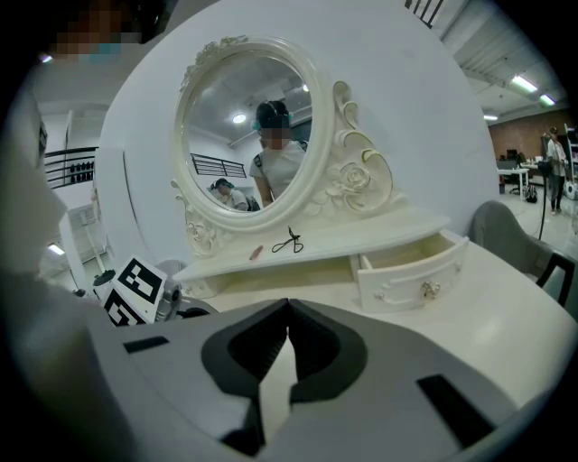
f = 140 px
Taking the spot at pixel <210, 214> as the closer one, how much farther is the spot at pixel <187, 250>?
approx. 0.172 metres
Say the depth of the spot at pixel <334, 225>.
approx. 0.318 metres
How far off is the spot at pixel <170, 244> from whoever took this picture?
approx. 0.598 metres
Which of these is closer to the viewer: the spot at pixel <318, 282> or the spot at pixel <207, 311>?
the spot at pixel <207, 311>
